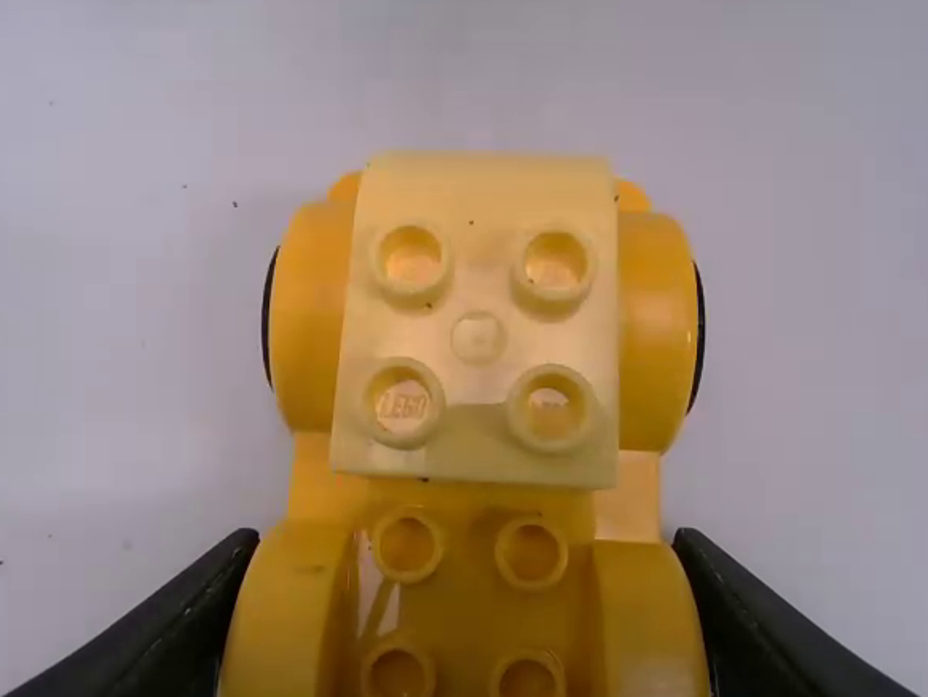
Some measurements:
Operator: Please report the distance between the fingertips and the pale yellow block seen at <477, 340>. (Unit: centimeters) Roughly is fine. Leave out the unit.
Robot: 4
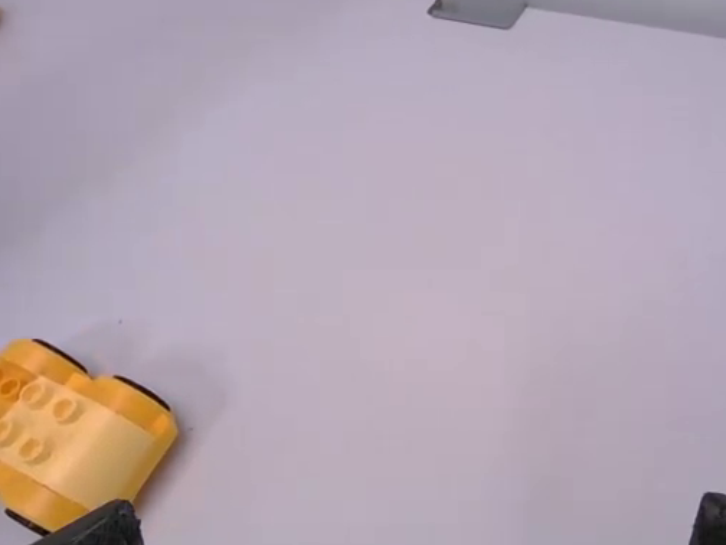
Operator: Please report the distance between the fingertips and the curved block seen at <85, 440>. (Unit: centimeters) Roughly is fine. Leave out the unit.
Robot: 15
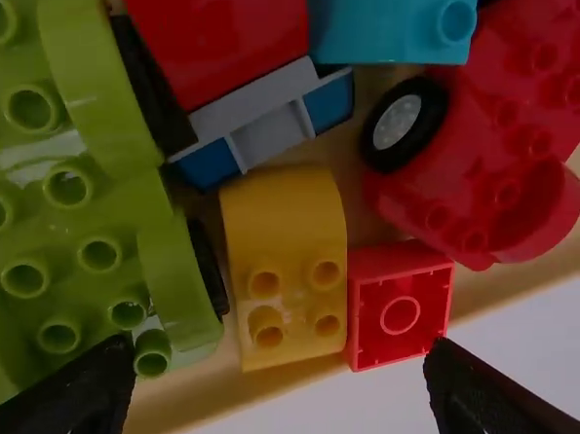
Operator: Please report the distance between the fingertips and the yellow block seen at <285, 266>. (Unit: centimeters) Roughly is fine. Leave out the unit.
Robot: 2
